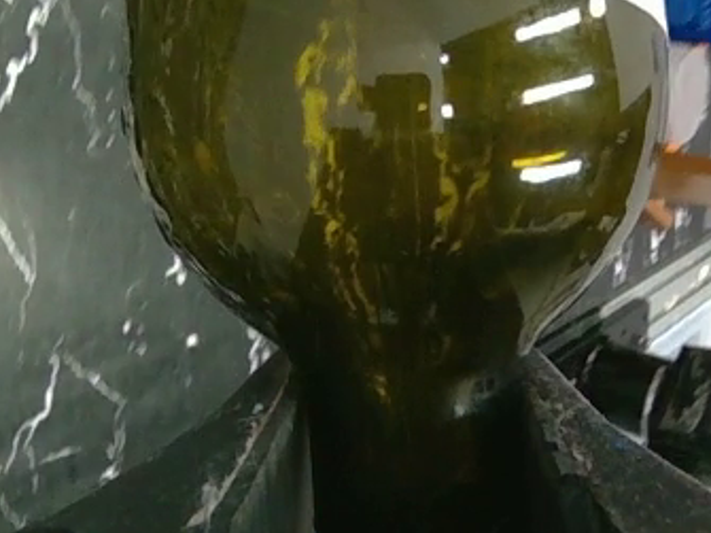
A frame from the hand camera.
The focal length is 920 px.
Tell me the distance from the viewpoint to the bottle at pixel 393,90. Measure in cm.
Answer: approximately 9.9 centimeters
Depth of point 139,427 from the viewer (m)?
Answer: approximately 0.099 meters
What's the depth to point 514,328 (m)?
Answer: approximately 0.111 meters
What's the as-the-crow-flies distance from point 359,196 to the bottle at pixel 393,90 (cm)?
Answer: approximately 1.2 centimeters
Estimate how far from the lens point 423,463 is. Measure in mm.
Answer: approximately 111 millimeters
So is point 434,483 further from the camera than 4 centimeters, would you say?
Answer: yes
